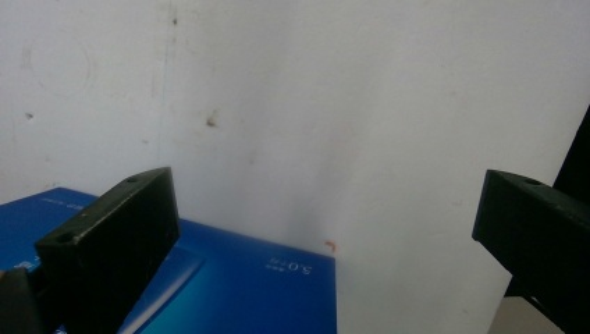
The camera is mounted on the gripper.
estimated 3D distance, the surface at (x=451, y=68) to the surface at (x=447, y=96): 1.9 centimetres
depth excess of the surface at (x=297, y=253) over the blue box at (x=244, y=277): 4.2 centimetres
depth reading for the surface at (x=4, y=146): 25.6 centimetres
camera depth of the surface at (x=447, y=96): 21.1 centimetres
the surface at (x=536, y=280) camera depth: 7.3 centimetres
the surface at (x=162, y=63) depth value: 22.6 centimetres
